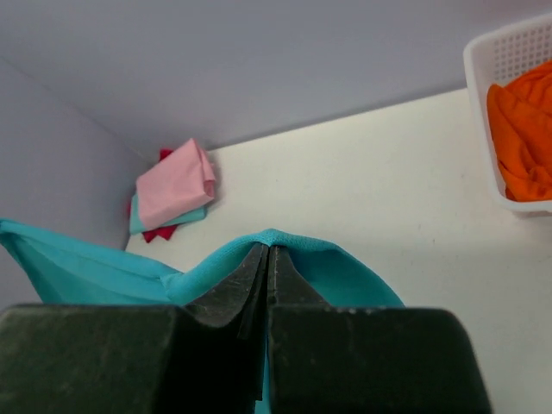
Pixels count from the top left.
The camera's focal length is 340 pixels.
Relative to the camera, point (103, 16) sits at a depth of 64.3cm.
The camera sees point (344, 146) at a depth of 76.1cm.
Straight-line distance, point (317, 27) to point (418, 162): 31.5cm.
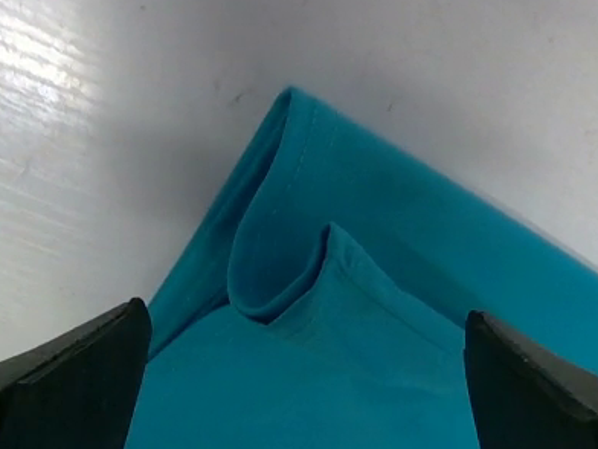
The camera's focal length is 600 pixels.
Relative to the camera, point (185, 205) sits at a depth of 20.8cm.
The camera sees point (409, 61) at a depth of 19.6cm.
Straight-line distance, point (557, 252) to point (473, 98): 8.0cm.
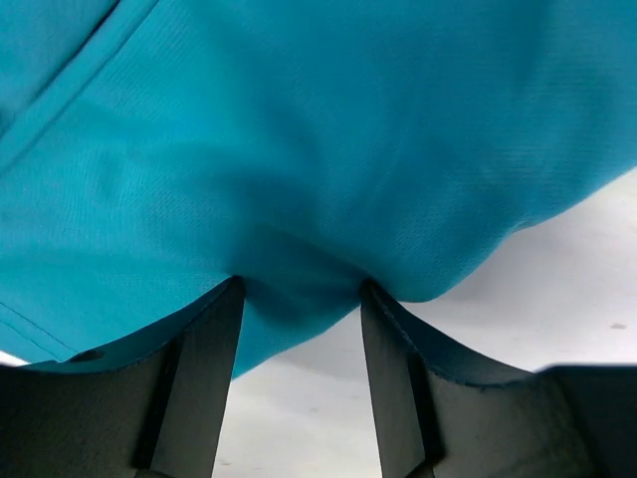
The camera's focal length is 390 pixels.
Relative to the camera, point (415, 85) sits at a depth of 10.4cm.
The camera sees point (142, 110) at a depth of 11.5cm.
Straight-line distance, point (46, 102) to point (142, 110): 3.0cm.
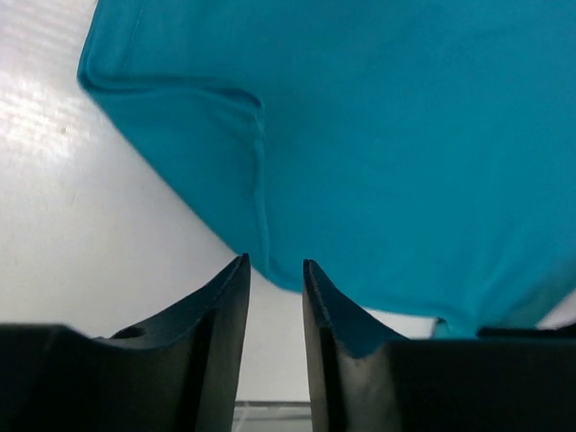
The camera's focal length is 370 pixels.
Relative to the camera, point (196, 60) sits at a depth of 20.7cm.
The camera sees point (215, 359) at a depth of 8.3cm.
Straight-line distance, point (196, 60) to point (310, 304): 16.3cm.
